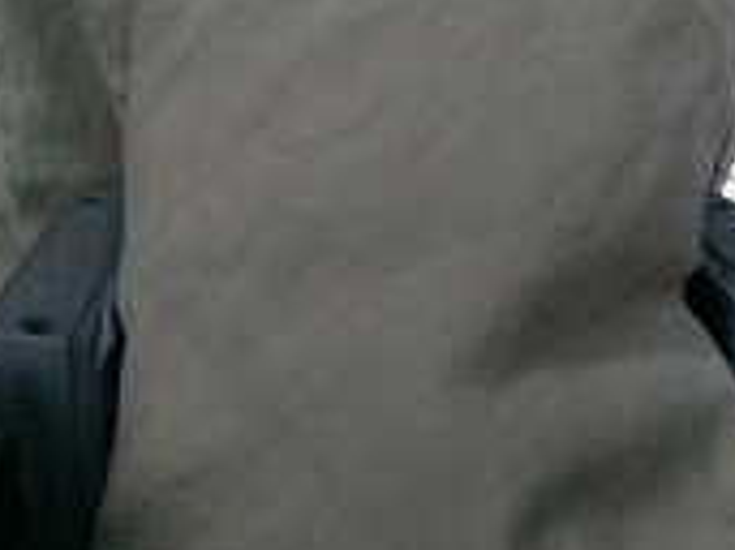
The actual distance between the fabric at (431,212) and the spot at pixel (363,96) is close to 1 cm.
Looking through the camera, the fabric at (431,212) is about 7 cm away.
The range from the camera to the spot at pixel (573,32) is 7 cm.
